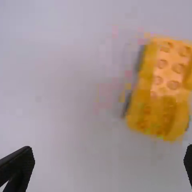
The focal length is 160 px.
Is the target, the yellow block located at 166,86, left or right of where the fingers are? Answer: Going by the photo, right.
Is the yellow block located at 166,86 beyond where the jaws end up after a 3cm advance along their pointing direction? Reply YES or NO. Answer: YES
